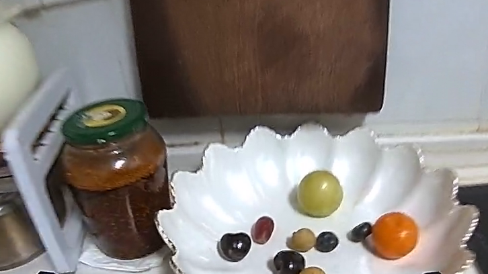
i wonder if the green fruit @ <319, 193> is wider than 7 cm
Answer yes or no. no
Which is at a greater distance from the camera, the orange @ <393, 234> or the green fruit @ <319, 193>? the green fruit
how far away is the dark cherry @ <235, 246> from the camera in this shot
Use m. 0.38 m
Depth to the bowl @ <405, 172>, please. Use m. 0.42 m
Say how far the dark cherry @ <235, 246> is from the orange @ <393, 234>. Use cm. 15 cm
